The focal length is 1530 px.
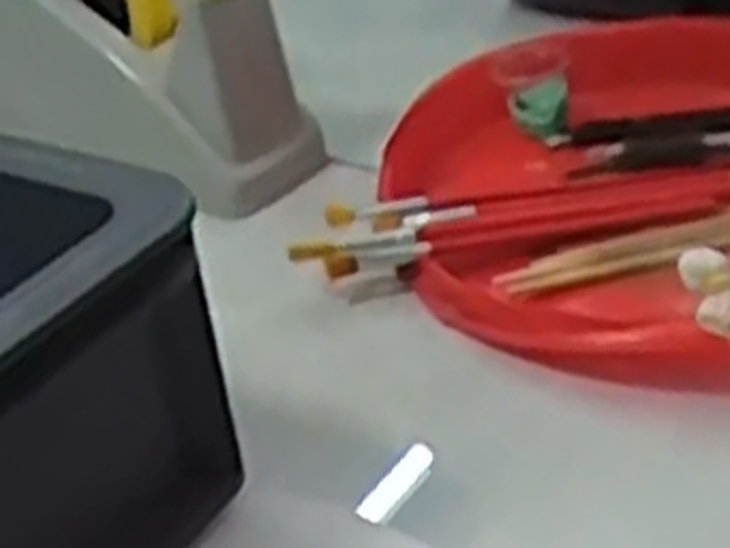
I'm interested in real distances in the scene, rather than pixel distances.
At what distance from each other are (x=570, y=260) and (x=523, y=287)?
0.083 feet

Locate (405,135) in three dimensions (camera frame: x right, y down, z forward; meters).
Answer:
(0.019, -0.063, 0.710)

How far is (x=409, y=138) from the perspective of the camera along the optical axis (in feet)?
2.327

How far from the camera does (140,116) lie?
2.445 ft

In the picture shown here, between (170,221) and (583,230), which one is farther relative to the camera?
(583,230)

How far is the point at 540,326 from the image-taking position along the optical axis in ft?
1.976

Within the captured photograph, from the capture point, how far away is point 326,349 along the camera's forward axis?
2.046 feet

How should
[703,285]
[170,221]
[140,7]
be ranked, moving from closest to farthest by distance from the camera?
[170,221] < [703,285] < [140,7]

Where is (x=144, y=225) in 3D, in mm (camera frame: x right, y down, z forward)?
(-66, -14, 467)

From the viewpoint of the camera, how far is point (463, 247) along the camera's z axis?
0.645m

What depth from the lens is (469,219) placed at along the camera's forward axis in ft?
2.175

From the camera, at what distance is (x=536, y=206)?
674mm

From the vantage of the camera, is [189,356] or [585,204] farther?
[585,204]

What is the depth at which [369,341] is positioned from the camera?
0.629 metres

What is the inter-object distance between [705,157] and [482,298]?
0.465 ft

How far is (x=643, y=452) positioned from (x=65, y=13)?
37.8 centimetres

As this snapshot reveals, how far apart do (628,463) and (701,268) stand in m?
0.076

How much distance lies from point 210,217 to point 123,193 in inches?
9.00

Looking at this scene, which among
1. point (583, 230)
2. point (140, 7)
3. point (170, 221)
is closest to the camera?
point (170, 221)

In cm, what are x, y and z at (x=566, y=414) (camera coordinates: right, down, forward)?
(7.6, 5.3, 57.5)

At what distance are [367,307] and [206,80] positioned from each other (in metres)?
0.135

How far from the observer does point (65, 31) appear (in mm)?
767

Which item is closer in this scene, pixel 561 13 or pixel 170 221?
pixel 170 221
